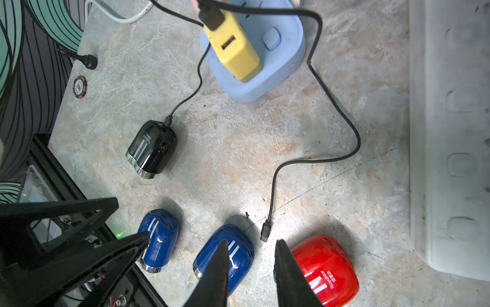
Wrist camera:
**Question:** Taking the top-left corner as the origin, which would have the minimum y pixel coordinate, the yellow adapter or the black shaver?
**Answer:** the yellow adapter

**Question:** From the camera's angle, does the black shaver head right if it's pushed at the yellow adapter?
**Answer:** yes

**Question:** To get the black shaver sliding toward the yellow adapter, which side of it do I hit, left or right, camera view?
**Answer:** left

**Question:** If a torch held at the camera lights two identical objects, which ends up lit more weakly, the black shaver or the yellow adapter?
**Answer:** the black shaver

